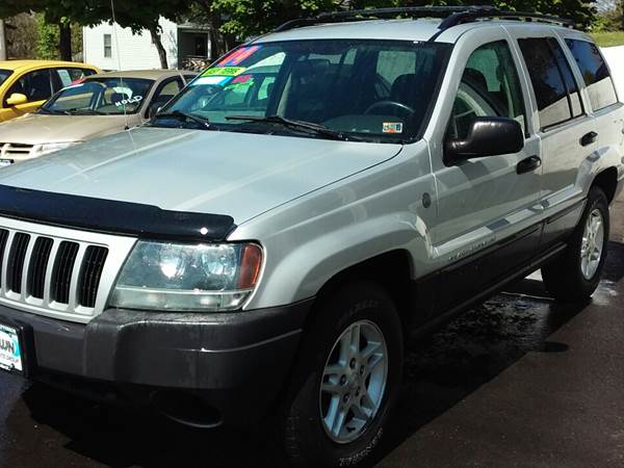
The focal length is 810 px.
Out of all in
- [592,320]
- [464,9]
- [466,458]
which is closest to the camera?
[466,458]

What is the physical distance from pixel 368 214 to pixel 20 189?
1.39 meters

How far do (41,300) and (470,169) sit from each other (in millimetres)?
2081

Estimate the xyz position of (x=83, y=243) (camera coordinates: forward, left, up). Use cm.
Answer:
(289, 82, -4)

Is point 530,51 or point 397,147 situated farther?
point 530,51

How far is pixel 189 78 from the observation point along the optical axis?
34.5 feet

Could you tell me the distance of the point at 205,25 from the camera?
128 feet

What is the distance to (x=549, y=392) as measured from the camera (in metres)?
4.33

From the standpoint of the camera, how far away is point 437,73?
3949 millimetres

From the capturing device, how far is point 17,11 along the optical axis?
21.3 meters

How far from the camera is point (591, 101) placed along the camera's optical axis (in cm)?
555

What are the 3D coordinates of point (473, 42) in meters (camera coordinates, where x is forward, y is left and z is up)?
(4.21, -0.84, 0.99)

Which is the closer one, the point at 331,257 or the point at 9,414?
the point at 331,257

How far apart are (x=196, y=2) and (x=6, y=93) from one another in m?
12.8

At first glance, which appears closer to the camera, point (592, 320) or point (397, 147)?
point (397, 147)

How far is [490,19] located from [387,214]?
2.18 m

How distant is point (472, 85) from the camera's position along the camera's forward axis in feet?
13.7

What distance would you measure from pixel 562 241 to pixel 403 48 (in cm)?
191

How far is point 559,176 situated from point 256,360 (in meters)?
2.82

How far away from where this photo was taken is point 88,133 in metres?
9.03

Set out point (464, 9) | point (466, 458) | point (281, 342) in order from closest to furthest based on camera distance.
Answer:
point (281, 342) → point (466, 458) → point (464, 9)

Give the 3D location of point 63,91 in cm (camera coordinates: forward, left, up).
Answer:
(1047, 322, 186)

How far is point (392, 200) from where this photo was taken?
134 inches
